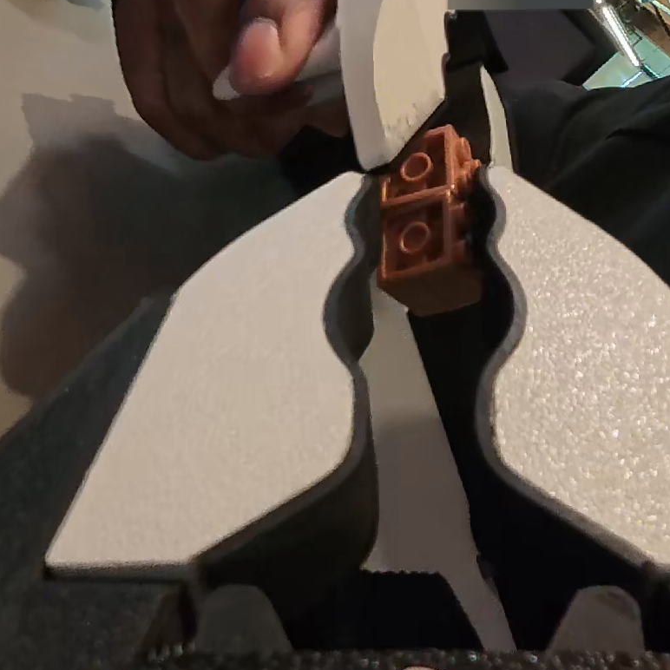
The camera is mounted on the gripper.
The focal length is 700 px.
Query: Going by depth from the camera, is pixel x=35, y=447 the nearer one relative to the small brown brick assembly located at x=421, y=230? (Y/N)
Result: Y
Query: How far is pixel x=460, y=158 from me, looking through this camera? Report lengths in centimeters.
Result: around 13.2 centimeters
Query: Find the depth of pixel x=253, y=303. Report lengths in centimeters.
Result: around 9.5 centimeters
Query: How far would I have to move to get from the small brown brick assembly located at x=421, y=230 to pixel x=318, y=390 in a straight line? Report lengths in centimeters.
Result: around 5.6 centimeters
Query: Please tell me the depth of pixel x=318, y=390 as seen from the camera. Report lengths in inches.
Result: around 3.2 inches
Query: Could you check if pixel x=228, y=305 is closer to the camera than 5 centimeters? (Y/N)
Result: N
